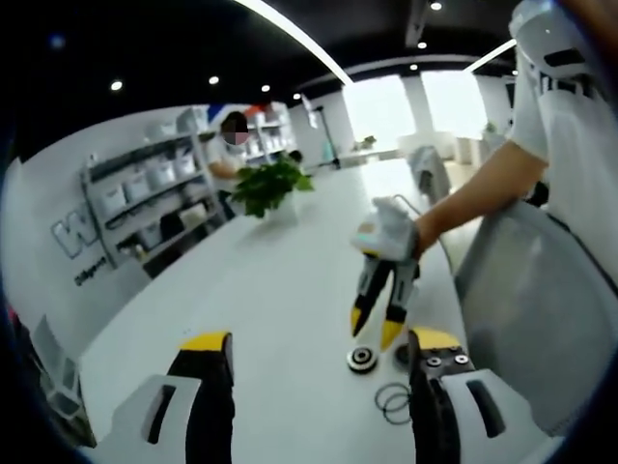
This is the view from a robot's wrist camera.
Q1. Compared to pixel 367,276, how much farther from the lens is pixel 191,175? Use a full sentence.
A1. Subtracting the depth of pixel 367,276 from that of pixel 191,175 gives 1.650m.

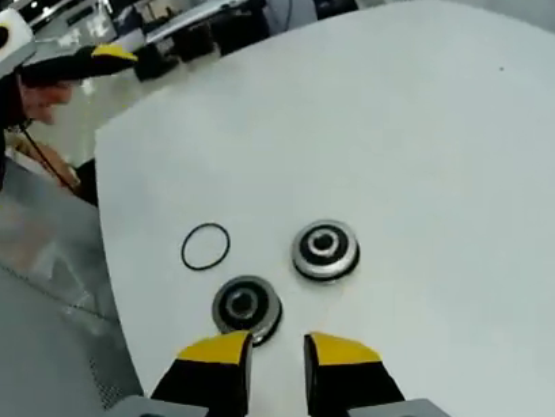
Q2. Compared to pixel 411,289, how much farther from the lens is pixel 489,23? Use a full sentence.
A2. Subtracting the depth of pixel 411,289 from that of pixel 489,23 gives 0.327m.

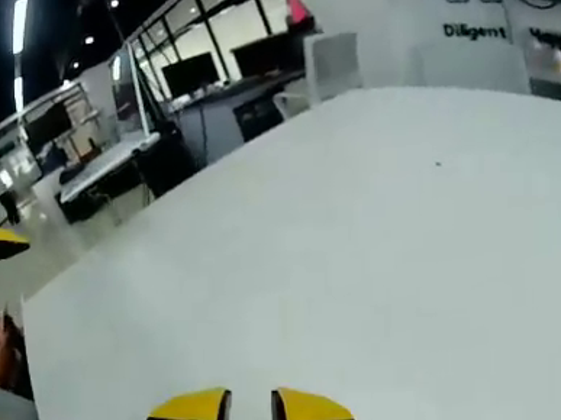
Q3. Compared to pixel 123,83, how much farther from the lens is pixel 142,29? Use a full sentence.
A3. Subtracting the depth of pixel 123,83 from that of pixel 142,29 gives 3.132m.

